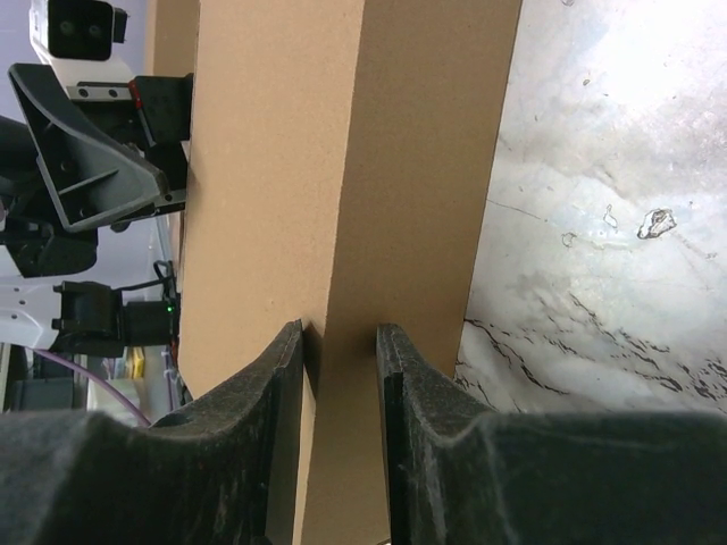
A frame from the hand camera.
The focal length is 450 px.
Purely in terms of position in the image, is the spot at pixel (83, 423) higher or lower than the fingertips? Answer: lower
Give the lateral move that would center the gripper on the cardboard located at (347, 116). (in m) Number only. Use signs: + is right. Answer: 0.002
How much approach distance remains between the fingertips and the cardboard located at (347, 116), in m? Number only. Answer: 0.031
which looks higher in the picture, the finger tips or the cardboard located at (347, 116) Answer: the cardboard located at (347, 116)
